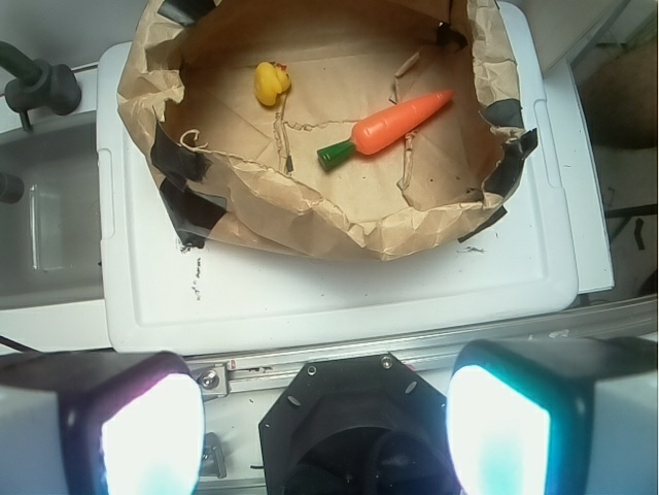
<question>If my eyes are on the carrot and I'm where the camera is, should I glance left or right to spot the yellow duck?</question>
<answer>left</answer>
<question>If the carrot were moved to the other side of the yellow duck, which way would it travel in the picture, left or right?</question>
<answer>left</answer>
